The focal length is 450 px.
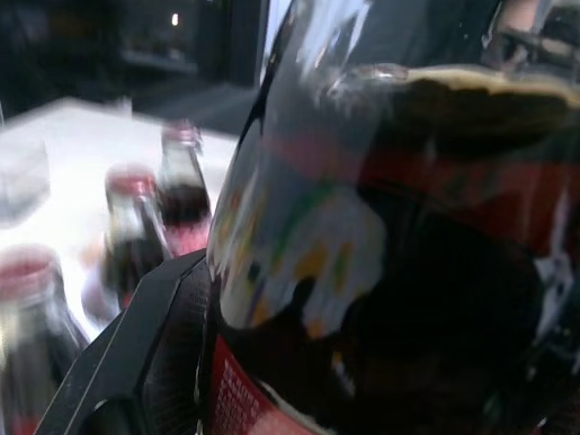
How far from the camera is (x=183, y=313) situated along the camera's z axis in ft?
0.228

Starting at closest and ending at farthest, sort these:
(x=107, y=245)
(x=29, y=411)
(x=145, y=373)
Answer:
(x=145, y=373) < (x=29, y=411) < (x=107, y=245)

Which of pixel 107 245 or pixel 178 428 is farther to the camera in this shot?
pixel 107 245

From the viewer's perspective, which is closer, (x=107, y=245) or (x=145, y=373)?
(x=145, y=373)

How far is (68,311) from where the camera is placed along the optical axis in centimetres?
22.5

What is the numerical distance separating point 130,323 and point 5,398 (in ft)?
0.629

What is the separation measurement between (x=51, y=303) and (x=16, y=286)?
0.067 ft

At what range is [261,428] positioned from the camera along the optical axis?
0.061 m

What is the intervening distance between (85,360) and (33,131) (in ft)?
2.741

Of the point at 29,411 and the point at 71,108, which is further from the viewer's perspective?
the point at 71,108

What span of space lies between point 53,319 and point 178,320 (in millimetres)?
174

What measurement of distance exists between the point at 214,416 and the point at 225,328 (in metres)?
0.016

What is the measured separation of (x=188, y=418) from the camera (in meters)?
0.069

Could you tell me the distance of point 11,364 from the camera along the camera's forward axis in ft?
0.662

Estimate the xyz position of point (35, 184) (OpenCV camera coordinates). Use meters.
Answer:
(-0.342, -0.045, 0.603)

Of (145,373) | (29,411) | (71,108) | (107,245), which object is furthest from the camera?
(71,108)

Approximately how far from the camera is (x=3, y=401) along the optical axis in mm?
207

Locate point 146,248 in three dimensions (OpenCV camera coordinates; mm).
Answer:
(-93, 20, 292)

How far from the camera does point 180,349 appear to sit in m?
0.067

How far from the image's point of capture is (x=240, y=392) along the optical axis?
0.200ft

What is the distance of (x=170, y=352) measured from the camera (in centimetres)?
6.4

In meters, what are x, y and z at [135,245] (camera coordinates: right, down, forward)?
(-0.098, 0.018, 0.286)
